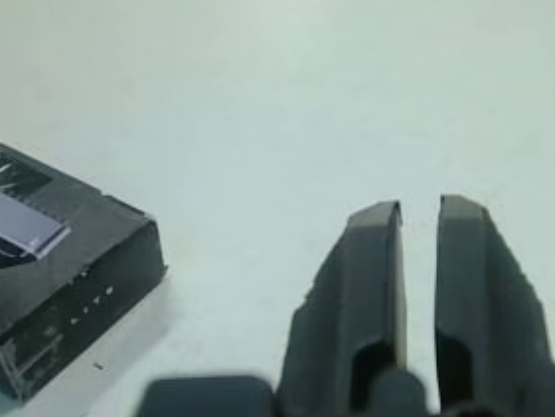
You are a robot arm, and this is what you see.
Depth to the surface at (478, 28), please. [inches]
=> 15.0 inches
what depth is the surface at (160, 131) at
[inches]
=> 10.4 inches
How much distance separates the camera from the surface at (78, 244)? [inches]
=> 7.0 inches
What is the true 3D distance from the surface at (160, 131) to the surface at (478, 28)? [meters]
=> 0.233 meters
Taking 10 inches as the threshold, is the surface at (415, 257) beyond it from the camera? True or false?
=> false
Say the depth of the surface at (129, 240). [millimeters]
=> 182 millimeters
